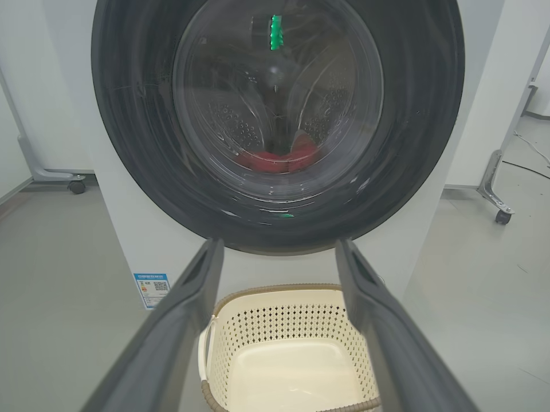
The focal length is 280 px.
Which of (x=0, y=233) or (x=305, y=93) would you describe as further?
(x=0, y=233)

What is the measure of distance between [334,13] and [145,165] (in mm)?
320

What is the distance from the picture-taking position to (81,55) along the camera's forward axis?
345 millimetres

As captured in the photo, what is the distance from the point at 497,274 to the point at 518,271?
0.074m

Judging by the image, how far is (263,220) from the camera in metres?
0.444

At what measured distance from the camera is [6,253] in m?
0.747

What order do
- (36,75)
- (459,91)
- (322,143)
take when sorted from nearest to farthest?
(459,91)
(322,143)
(36,75)

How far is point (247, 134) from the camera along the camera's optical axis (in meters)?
0.478

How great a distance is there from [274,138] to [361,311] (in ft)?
1.434

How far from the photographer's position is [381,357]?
0.060m

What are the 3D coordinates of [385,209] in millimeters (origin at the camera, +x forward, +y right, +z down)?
(417, 166, 6)

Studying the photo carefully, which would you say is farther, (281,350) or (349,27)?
(281,350)

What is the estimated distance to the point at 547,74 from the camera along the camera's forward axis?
2.341 m

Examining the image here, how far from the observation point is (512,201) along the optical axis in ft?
3.610

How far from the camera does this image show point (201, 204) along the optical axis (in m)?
0.430

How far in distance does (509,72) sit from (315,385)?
1.076m

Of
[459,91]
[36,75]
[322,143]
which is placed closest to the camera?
[459,91]

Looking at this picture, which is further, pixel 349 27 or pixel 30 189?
pixel 30 189

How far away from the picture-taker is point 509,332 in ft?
1.924

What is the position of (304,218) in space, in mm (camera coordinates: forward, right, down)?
(440, 47, 20)

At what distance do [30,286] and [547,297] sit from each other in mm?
1270

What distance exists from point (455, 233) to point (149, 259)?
0.905 m

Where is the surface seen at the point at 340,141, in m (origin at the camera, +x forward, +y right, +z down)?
(0.454, 0.107, -0.105)
